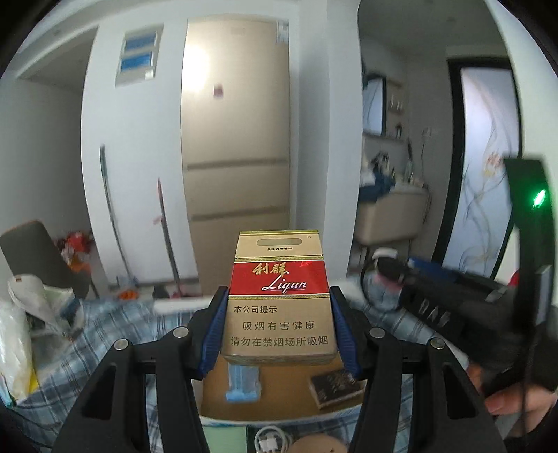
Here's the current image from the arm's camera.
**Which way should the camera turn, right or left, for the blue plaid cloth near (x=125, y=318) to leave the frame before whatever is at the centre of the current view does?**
right

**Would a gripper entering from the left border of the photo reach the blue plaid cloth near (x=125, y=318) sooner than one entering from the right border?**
yes

